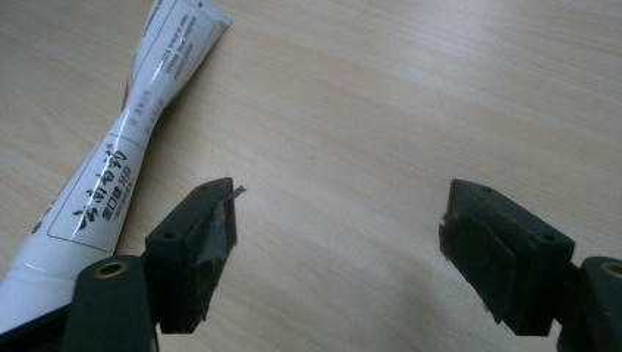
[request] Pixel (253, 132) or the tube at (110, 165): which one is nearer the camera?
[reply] The tube at (110, 165).
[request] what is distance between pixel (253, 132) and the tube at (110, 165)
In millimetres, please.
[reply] 67mm.
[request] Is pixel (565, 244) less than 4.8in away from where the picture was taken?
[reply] Yes.
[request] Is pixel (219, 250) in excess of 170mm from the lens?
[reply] No.
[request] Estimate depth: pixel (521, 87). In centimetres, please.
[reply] 17.0cm.
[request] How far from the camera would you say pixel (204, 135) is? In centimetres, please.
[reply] 16.9cm.
